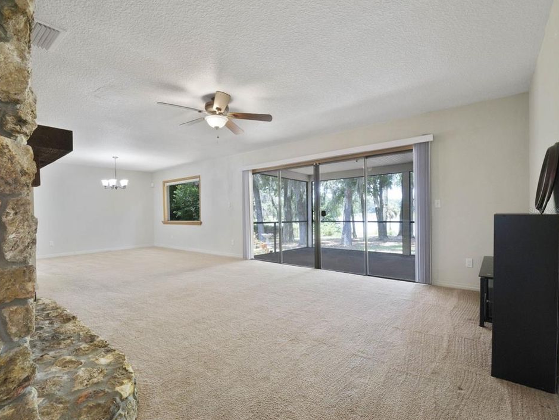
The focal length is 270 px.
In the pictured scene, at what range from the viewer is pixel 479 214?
3.51 m

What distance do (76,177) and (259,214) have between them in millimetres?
5040

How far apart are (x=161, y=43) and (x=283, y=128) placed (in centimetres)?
249

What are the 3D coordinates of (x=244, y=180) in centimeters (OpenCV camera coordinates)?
(-79, -65, 608)

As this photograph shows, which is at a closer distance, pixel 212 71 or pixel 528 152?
pixel 212 71

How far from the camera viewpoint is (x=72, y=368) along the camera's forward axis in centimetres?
134

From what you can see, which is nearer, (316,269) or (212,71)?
(212,71)

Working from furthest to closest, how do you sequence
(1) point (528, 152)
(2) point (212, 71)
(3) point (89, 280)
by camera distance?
(3) point (89, 280) > (1) point (528, 152) > (2) point (212, 71)

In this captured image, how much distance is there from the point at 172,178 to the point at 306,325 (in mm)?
6748

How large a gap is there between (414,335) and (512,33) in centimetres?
253

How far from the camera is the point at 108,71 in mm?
2550

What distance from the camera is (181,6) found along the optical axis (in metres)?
1.78

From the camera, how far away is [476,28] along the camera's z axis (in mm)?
2068

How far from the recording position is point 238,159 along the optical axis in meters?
6.30

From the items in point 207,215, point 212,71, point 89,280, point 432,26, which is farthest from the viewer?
point 207,215

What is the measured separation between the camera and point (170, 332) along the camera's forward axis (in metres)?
2.40

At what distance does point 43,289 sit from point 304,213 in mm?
4380

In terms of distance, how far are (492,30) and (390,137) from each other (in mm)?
2106

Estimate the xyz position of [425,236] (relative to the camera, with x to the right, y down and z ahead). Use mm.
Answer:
(2036, 375, 3829)

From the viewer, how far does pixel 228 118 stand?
3258 mm

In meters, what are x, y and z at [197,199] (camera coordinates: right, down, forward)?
(-2.39, -0.29, 7.96)

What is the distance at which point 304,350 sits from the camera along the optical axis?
208 cm

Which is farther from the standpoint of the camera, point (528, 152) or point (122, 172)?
point (122, 172)
